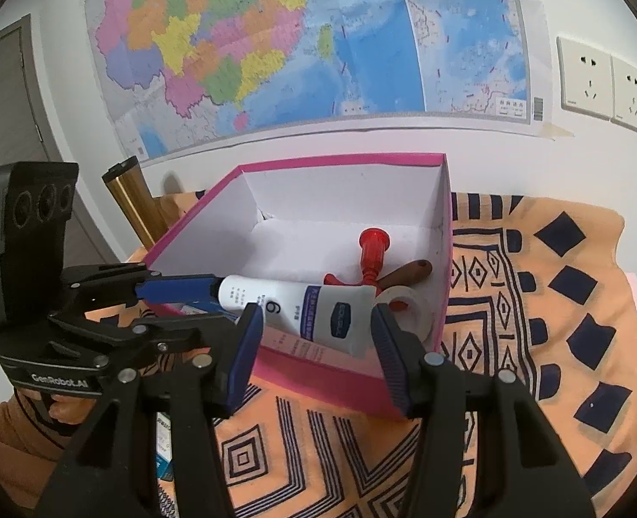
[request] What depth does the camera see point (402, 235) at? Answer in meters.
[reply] About 0.321 m from the camera.
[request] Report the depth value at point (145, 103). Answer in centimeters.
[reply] It's 40.7 cm away.
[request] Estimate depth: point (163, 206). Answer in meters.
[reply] Depth: 0.552 m.
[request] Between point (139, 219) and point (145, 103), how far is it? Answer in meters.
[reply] Approximately 0.266 m.
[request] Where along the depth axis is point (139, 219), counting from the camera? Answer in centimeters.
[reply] Estimated at 42.5 cm.
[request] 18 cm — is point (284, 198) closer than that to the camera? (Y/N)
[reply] N
